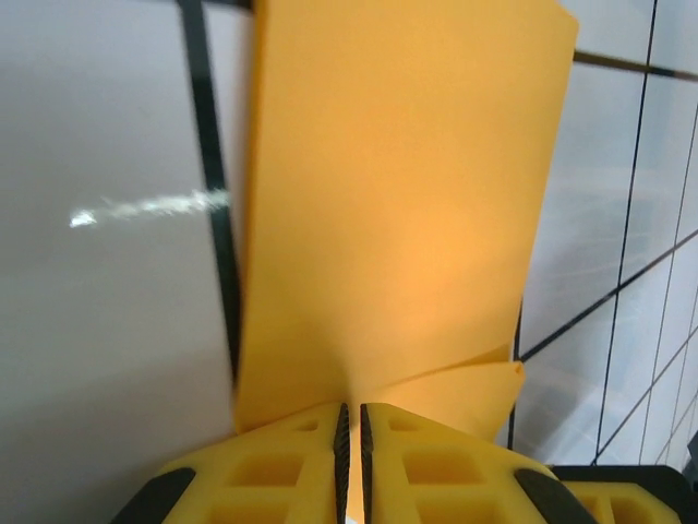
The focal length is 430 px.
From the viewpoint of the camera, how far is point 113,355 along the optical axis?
62 millimetres

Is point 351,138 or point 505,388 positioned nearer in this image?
point 351,138

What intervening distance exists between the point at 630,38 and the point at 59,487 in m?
0.218

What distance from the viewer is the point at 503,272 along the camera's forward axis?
0.126 metres

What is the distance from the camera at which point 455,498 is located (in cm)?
5.7

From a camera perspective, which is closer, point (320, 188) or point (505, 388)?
point (320, 188)

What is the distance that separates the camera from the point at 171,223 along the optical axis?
0.210 ft

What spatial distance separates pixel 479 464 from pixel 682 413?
18.57 inches

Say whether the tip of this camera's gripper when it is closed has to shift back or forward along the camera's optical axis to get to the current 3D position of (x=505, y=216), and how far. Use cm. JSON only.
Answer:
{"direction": "forward", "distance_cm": 2.8}

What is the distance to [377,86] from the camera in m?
0.082

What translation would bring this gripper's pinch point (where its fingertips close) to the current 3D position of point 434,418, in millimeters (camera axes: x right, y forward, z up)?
(22, 23, -8)

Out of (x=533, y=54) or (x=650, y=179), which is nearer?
(x=533, y=54)

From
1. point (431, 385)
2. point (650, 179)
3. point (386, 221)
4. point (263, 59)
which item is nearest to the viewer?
point (263, 59)

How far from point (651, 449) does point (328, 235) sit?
393 mm

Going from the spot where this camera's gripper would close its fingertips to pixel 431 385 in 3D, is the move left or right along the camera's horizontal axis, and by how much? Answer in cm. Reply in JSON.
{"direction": "right", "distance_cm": 2.1}

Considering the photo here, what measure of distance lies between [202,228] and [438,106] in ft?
0.192

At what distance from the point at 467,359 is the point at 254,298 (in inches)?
2.89

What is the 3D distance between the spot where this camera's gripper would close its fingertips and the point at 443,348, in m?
0.033

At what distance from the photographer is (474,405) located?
0.423 feet

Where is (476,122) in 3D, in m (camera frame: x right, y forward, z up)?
(0.031, 0.105, 0.035)

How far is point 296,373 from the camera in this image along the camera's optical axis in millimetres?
82

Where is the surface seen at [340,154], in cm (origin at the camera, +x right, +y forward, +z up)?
(-0.1, 7.9, 2.0)

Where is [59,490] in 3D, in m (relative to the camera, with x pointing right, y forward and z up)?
(-0.041, 0.060, -0.032)

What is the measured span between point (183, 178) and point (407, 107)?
0.158 ft

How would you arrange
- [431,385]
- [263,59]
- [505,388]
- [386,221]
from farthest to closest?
[505,388] > [431,385] > [386,221] > [263,59]

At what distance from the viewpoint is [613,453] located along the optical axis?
0.864ft

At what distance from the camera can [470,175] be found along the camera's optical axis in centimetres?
10.7
